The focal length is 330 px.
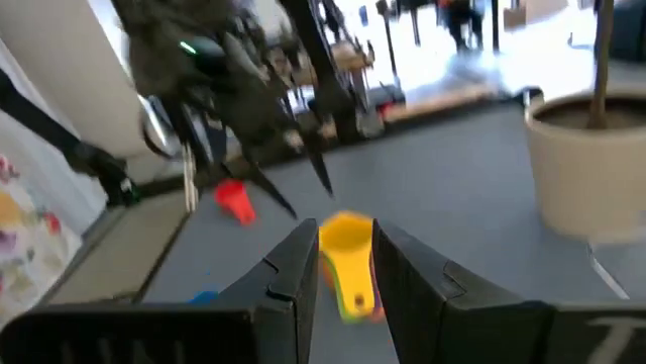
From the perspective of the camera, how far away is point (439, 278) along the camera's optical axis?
0.224 ft

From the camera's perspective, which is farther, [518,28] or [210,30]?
[518,28]

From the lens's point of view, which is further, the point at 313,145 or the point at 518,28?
the point at 518,28

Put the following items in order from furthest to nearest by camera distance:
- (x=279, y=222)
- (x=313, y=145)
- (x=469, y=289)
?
(x=279, y=222)
(x=313, y=145)
(x=469, y=289)

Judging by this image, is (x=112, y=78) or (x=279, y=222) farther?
(x=112, y=78)

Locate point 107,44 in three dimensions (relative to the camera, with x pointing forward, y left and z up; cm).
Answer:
(354.7, 228.2, 147.3)

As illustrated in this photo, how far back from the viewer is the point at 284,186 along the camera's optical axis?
737mm

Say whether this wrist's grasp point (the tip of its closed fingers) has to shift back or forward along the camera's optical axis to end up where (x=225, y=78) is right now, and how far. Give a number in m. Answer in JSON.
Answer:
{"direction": "forward", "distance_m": 0.208}

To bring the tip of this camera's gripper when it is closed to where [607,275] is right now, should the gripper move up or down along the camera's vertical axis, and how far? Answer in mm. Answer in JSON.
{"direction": "down", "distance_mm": 78}

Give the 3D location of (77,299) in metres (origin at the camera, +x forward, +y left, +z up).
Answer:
(2.529, 1.862, -0.915)

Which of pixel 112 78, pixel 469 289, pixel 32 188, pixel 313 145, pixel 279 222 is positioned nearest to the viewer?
pixel 469 289

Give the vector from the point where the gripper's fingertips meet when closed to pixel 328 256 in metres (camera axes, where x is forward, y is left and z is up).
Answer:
(0.265, -0.001, -0.066)

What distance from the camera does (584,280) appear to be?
337 mm

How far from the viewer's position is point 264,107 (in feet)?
0.94

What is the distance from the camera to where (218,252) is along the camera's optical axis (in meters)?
0.58

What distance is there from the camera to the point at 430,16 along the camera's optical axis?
4155 millimetres

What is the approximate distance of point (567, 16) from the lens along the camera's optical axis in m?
4.26

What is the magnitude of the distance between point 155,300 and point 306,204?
0.30 meters

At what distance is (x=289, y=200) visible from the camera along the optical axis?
67.5cm

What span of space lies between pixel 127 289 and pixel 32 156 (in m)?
1.84

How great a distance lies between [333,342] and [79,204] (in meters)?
4.04

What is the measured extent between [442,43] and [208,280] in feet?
15.34

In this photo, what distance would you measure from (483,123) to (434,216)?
1.096ft

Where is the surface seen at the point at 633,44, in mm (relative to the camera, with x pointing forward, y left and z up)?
(2968, -2850, 1228)

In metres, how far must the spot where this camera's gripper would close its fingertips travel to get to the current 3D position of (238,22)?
0.29

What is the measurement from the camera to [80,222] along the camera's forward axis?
3.43m

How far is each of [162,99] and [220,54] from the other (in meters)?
0.08
